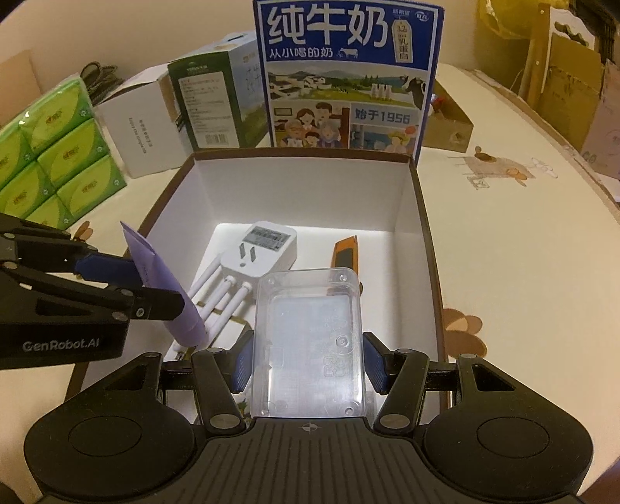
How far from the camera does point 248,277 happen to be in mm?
276

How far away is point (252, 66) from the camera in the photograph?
1.339 ft

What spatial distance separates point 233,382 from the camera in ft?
0.304

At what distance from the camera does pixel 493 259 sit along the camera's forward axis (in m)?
0.334

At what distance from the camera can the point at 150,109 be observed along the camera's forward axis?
379 millimetres

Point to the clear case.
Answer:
[310, 349]

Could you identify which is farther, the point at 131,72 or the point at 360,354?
the point at 131,72

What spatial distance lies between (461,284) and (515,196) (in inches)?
9.93

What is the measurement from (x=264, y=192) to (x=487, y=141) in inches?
20.63

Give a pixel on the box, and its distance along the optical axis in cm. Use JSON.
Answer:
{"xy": [420, 202], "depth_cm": 23.6}

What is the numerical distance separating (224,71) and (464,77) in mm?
946

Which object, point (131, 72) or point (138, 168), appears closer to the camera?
point (138, 168)

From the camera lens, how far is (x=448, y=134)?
0.460 m

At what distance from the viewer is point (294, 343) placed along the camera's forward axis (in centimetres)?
12.3

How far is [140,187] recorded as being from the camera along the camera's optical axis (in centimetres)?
46.4

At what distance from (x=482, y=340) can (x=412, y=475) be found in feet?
0.950

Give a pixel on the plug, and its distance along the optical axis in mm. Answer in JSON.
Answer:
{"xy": [267, 248], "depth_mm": 299}

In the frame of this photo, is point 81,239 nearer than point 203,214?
No

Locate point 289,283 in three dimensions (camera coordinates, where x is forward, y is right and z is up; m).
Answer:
(0.140, -0.010, -0.007)

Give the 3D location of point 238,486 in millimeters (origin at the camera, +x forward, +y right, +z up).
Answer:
(39, -12, -37)
